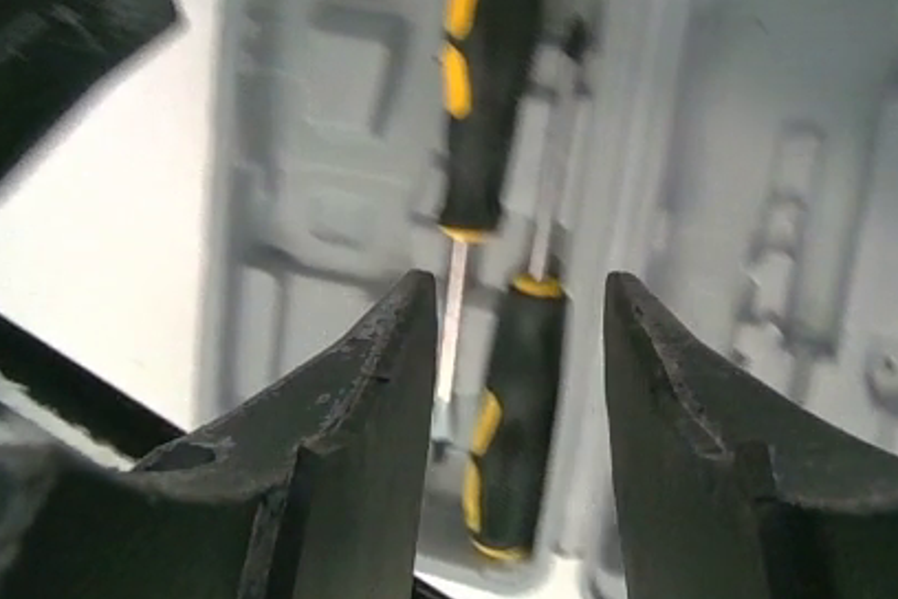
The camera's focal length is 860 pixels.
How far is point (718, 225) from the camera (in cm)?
23.8
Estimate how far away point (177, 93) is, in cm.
28.2
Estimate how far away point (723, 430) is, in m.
0.081
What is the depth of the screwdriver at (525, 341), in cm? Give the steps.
Actual span ~ 15.6 cm
Edge pixels: (492, 555), (575, 20)
Span in the image = sqrt((575 - 492)**2 + (555 - 20)**2) = 541 px
Depth = focal length * actual span / span in the image = 860 * 15.6 / 541 = 24.8 cm
